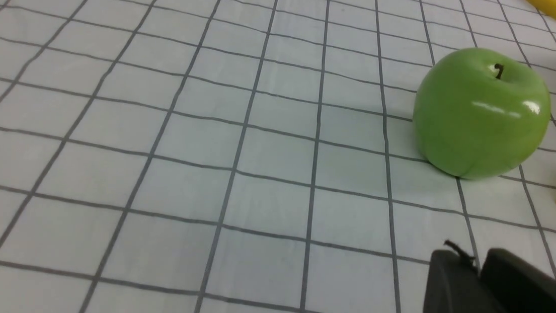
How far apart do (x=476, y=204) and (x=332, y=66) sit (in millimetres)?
153

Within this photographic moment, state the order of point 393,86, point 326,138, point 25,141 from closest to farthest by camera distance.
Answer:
point 25,141 < point 326,138 < point 393,86

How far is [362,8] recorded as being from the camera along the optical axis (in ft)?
1.440

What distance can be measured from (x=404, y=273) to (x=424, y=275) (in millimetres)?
11

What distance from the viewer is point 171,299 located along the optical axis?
0.210m

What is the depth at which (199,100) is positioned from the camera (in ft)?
1.004

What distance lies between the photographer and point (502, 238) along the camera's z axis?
26.7 centimetres

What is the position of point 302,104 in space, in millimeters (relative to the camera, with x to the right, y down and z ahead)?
(17, -36, 322)

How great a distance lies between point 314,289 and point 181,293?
6.4 cm

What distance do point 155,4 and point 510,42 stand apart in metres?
0.335

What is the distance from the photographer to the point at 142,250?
224 millimetres

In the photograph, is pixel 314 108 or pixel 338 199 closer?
pixel 338 199

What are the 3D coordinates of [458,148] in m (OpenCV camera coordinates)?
(0.107, -0.005, 0.268)

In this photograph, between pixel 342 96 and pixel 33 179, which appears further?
pixel 342 96

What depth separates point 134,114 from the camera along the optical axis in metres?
0.286

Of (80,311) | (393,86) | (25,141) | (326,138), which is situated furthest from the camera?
(393,86)

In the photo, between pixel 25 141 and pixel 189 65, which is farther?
pixel 189 65

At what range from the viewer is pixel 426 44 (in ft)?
1.353

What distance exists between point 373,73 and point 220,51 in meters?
0.122

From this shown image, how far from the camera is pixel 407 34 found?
0.418 metres

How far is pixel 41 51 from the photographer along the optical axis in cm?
31.1

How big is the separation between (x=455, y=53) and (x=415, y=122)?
0.047m

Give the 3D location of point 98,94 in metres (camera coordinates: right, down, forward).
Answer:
(-0.113, -0.039, 0.293)
